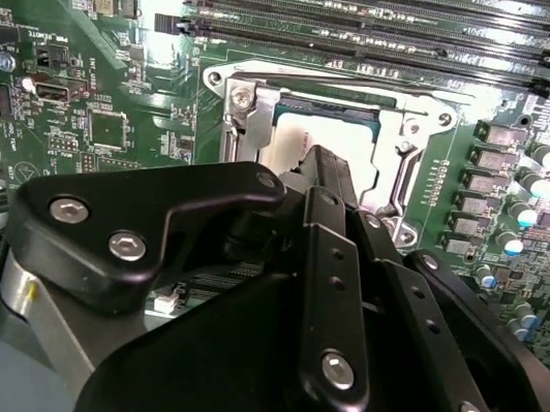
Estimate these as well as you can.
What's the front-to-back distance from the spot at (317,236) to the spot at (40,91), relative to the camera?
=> With the spot at (317,236) set to zero depth, the spot at (40,91) sits at 69mm.
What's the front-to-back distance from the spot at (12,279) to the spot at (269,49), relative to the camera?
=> With the spot at (12,279) set to zero depth, the spot at (269,49) sits at 82mm.
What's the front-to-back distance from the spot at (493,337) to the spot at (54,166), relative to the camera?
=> With the spot at (493,337) set to zero depth, the spot at (54,166) sits at 98mm.
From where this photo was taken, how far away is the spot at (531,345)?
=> The spot at (531,345) appears at a camera distance of 206mm.
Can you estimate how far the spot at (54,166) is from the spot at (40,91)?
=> The Euclidean distance from the spot at (40,91) to the spot at (54,166) measures 40mm.
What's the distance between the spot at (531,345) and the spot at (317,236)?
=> Measured point to point, the spot at (531,345) and the spot at (317,236) are 179mm apart.
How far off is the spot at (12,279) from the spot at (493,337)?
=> A straight line from the spot at (493,337) to the spot at (12,279) would be 101mm long.
